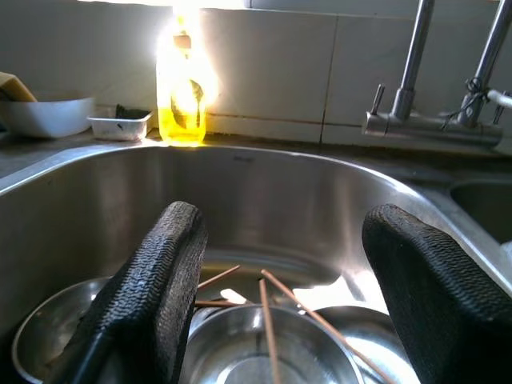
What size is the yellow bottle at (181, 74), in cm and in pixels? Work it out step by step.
Real span ≈ 19.1 cm
Edges: (181, 16), (181, 145)
Span in pixels = 145 − 16 = 129 px
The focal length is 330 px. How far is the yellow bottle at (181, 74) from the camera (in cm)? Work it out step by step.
Distance from the camera = focal length × real span / span in pixels = 330 × 19.1 / 129 = 48.9 cm
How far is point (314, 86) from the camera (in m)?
0.51
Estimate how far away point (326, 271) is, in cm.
50.0
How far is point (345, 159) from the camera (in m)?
0.48
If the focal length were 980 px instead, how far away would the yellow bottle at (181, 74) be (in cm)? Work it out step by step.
Distance from the camera = focal length × real span / span in pixels = 980 × 19.1 / 129 = 145.1 cm
